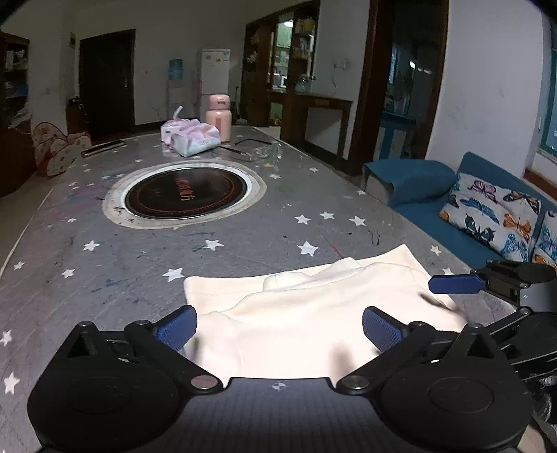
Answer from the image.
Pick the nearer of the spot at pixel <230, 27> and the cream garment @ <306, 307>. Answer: the cream garment @ <306, 307>
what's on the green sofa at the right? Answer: the sofa is actually blue, and it has patterned cushions on it.
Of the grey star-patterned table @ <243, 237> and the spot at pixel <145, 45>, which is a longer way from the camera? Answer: the spot at pixel <145, 45>
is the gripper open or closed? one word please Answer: open
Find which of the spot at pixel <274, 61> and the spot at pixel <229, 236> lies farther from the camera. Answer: the spot at pixel <274, 61>
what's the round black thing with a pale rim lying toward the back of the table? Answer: a round placemat
